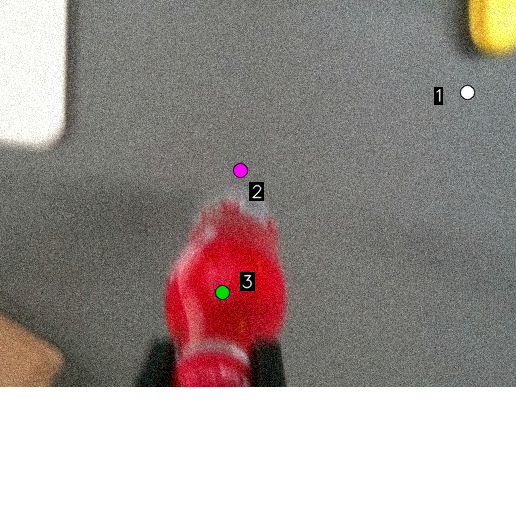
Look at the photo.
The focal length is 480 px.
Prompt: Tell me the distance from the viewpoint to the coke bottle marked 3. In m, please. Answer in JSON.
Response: {"estimate_m": 0.166}

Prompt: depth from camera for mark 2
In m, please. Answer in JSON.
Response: {"estimate_m": 0.520}

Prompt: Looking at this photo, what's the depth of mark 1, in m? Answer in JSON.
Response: {"estimate_m": 0.501}

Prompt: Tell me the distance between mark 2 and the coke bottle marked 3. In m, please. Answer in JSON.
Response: {"estimate_m": 0.359}

